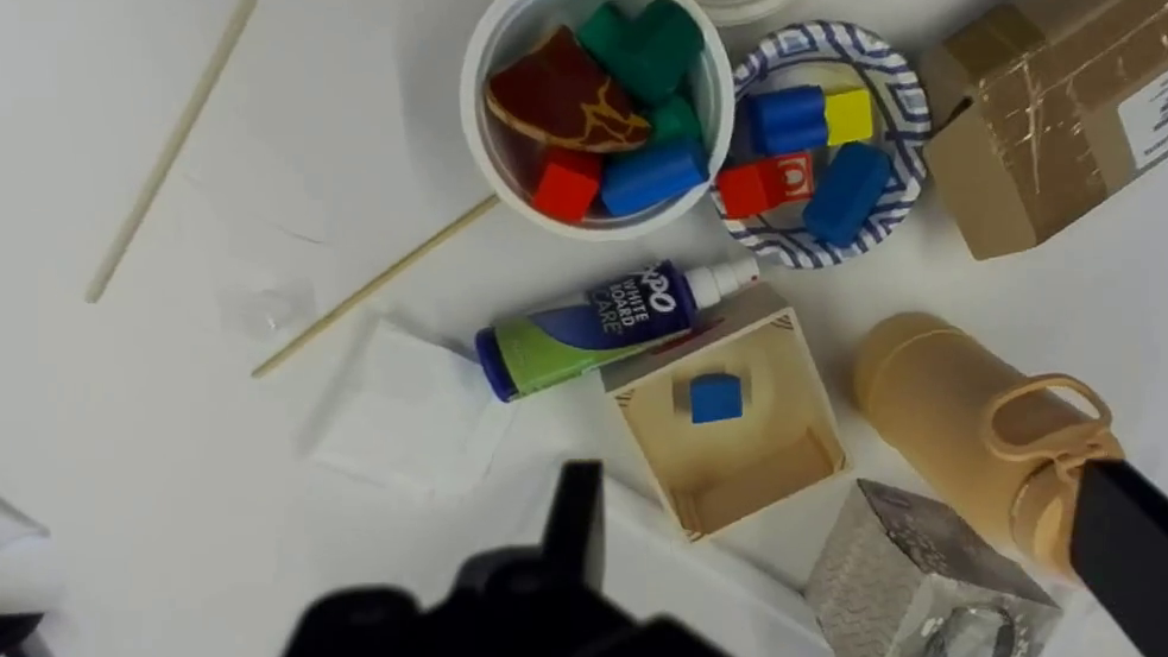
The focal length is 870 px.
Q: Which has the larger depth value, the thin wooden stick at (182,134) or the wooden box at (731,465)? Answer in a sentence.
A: Given the thin wooden stick at (182,134) and the wooden box at (731,465), the farther one from the lens is the wooden box.
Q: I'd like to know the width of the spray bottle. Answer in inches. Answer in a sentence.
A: Width-wise, the spray bottle comes in at 2.0 inches.
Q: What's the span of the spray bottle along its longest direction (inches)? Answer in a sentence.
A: The object referred to as the spray bottle is roughly 7.5 inches long.
